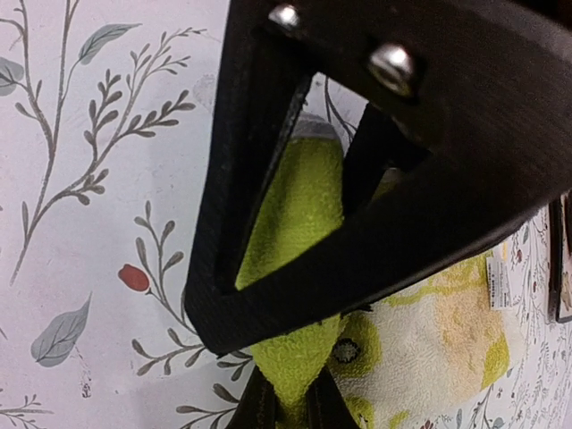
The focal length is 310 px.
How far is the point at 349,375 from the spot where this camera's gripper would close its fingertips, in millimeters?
24

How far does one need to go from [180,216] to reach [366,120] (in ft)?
0.242

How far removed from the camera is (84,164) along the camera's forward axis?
8.4 centimetres

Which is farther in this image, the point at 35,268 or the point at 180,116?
the point at 180,116

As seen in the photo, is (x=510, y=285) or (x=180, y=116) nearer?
(x=180, y=116)

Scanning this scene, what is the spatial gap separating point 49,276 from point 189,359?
54 mm

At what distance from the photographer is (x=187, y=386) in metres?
0.089

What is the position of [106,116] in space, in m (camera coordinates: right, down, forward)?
(-0.062, -0.033, 0.089)

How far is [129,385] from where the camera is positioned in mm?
80

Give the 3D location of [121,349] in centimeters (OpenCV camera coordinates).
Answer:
(-5.4, 4.5, 8.2)

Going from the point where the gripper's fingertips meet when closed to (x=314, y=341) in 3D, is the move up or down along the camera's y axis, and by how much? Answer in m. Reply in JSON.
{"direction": "up", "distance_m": 0.018}

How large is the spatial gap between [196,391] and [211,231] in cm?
6.8

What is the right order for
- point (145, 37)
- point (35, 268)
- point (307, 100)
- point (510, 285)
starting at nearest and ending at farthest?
point (35, 268), point (145, 37), point (307, 100), point (510, 285)

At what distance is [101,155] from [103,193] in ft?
0.042

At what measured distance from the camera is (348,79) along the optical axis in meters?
0.042

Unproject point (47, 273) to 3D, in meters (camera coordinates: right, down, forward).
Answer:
(-0.076, 0.020, 0.075)

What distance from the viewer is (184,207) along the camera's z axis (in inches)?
3.85

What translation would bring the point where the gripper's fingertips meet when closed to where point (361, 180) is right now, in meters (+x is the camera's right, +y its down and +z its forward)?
(0.025, -0.063, 0.012)

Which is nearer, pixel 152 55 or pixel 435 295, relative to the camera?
pixel 152 55

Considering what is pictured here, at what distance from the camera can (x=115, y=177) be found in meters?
0.089

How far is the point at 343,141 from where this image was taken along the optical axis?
0.130 metres

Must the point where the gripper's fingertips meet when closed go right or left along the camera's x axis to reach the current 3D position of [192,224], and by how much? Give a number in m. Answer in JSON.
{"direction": "left", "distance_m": 0.033}

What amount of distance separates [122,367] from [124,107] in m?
0.088

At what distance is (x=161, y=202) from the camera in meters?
0.094

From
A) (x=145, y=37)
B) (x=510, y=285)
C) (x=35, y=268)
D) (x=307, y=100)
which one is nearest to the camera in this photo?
(x=35, y=268)

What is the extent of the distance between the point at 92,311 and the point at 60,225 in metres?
0.029

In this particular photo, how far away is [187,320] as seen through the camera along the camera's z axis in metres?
0.093
